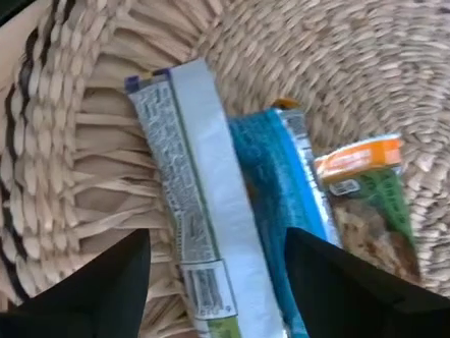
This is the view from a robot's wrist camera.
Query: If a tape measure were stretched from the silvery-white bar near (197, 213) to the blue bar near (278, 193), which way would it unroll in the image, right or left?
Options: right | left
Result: right
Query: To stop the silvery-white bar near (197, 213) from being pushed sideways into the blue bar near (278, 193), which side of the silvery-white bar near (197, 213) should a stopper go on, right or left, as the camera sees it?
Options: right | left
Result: right
